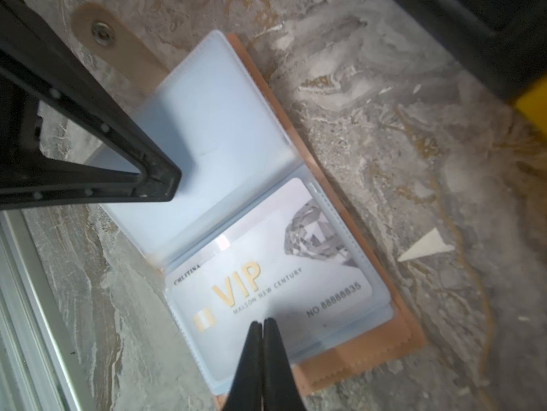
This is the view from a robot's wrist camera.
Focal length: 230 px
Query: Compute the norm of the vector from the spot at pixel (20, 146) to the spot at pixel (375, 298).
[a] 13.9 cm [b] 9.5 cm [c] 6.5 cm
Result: [a]
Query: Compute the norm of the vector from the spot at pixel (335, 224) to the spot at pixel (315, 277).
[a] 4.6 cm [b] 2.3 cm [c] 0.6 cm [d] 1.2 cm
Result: [b]
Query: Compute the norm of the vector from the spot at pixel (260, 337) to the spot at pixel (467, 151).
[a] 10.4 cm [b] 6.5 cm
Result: [a]
